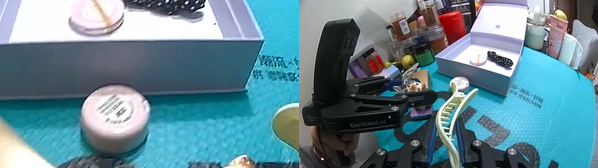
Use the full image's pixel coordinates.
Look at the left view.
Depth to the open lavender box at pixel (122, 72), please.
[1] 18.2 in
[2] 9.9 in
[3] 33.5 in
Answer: [2]
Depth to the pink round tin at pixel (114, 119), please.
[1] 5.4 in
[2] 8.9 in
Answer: [2]
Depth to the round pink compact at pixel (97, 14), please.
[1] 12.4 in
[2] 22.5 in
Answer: [1]
